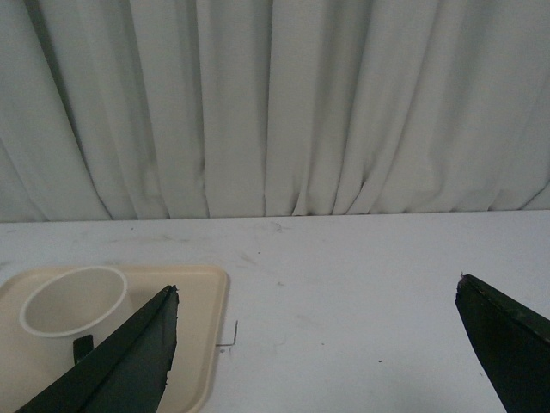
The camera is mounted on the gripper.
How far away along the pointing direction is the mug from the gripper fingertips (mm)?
208
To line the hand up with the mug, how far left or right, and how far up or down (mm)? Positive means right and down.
(-228, 216)
